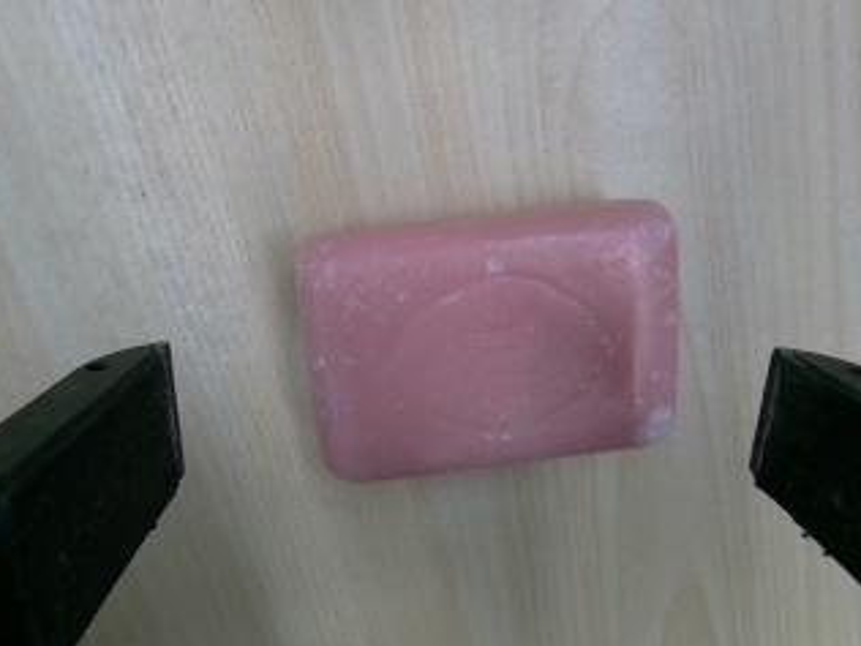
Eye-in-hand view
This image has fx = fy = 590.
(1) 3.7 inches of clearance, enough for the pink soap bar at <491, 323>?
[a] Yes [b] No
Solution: a
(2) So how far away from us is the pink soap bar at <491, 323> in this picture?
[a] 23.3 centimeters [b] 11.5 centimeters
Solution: b
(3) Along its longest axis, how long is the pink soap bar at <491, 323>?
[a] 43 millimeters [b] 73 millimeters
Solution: b
